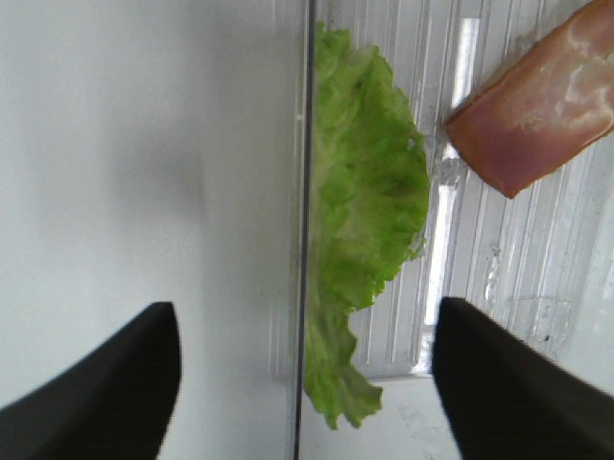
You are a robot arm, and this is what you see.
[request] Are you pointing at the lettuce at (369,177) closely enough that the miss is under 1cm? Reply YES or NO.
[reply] NO
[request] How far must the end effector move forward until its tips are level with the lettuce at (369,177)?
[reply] 2.4in
